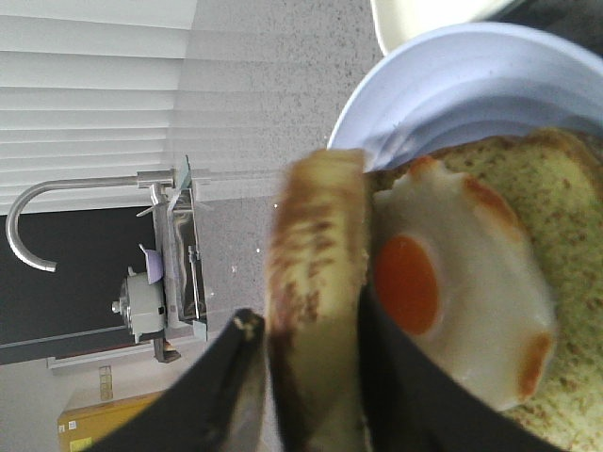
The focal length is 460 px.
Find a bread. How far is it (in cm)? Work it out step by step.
Location: (317, 274)
Edges: (267, 299), (359, 301)
Apparent size = √((359 - 267)² + (301 - 299)²) = 92 px
Real size ≈ 2.2 cm
Distance = focal length × real size / apparent size = 460 × 2.2 / 92 = 11.0 cm
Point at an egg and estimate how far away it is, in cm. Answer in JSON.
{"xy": [451, 282], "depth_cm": 15.4}
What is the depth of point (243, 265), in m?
0.578
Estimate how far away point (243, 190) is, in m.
0.552
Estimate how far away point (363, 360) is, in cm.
10.2
